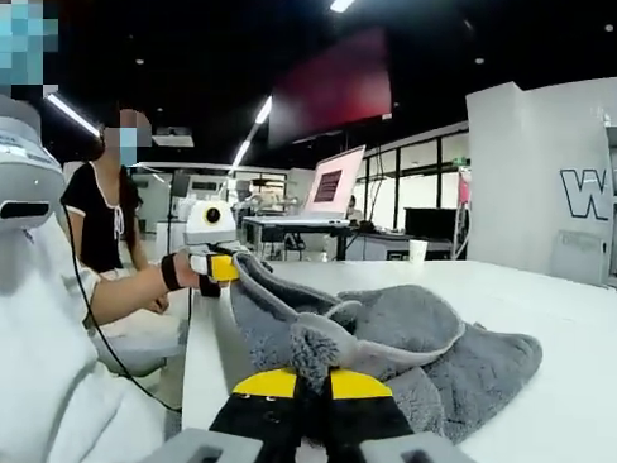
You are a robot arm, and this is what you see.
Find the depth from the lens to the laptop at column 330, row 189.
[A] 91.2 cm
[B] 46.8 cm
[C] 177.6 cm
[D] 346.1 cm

[A]

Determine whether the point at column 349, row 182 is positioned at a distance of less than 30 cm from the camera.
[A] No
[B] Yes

[A]

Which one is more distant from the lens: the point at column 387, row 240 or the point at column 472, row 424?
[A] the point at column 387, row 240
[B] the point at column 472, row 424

[A]

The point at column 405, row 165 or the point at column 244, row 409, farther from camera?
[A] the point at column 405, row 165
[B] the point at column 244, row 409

[A]

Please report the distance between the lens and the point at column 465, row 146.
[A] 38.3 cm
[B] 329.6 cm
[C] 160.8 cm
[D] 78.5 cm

[B]

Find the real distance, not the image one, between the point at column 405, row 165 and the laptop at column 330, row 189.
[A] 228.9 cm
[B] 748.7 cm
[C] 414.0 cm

[C]

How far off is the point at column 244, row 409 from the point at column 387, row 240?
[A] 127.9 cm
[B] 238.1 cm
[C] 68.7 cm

[B]

